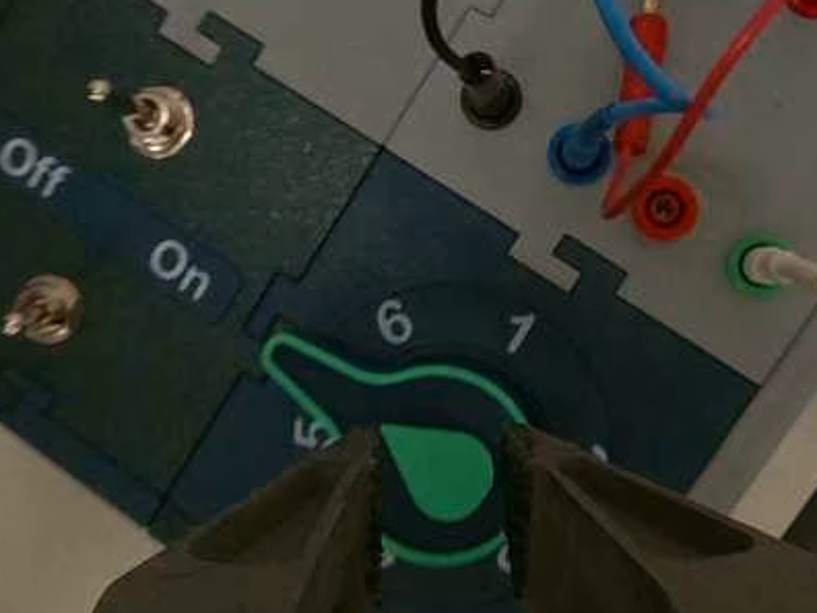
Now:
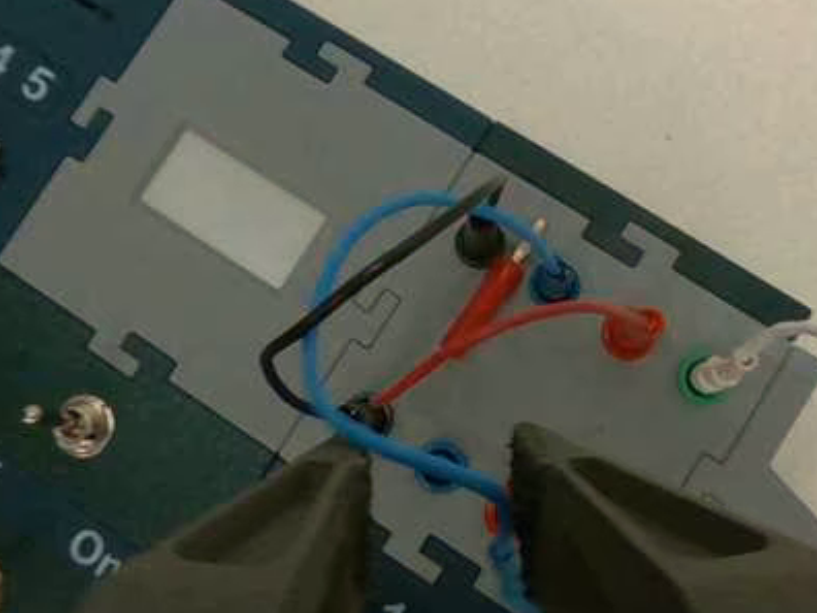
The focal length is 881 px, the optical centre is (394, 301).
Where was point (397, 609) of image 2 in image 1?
[525, 321]
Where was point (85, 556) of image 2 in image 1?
[167, 269]
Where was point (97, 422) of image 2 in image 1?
[175, 114]
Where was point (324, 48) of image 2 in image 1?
out of view
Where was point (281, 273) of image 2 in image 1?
out of view
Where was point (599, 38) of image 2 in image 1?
out of view
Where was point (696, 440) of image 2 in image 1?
out of view
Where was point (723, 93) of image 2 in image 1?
out of view
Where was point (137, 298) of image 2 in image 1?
out of view
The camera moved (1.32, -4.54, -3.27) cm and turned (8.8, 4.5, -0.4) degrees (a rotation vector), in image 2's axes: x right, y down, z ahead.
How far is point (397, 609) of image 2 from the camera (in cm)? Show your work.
In image 1: (525, 321)
Lens distortion: small
Without the rotation = (525, 321) rotated by (-8.8, -4.5, 0.4) degrees = (456, 458)
Disparity in y = 458 - 609 = -151 px
Pixels from centre = 458 - 301 = 157 px
Depth = (focal length * move down - pixels from centre * move ahead) / disparity = (881 * (-4.54) - 157 * (-3.27)) / (-151) = (-3999.74 - (-513.39)) / (-151) = -3486.35 / (-151) = 23.1 cm
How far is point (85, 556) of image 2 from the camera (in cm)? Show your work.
In image 1: (167, 269)
Lens distortion: small
Without the rotation = (167, 269) rotated by (-8.8, -4.5, 0.4) degrees = (89, 404)
Disparity in y = 404 - 556 = -152 px
Pixels from centre = 404 - 301 = 103 px
Depth = (focal length * move down - pixels from centre * move ahead) / disparity = (881 * (-4.54) - 103 * (-3.27)) / (-152) = (-3999.74 - (-336.81)) / (-152) = -3662.93 / (-152) = 24.1 cm
